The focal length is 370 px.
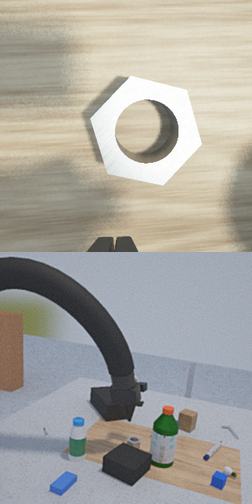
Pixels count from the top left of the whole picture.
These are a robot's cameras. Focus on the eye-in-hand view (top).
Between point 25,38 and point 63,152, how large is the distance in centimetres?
5.0

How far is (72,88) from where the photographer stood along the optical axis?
16.1 cm

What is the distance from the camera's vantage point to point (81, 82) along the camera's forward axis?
0.528 feet

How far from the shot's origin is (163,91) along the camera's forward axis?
142 mm

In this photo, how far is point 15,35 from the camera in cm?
15.8

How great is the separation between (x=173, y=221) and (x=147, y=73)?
0.067 m

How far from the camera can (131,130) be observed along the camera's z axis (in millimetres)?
164

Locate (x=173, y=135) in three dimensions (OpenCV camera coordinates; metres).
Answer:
(0.020, 0.004, 0.155)

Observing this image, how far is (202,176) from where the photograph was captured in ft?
0.550

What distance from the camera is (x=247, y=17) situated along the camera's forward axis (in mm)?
161

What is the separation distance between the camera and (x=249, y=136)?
0.167 m

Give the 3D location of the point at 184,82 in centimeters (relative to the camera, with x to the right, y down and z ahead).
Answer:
(2.6, -1.9, 16.3)

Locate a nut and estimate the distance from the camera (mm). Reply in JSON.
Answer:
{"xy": [158, 159], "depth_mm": 148}
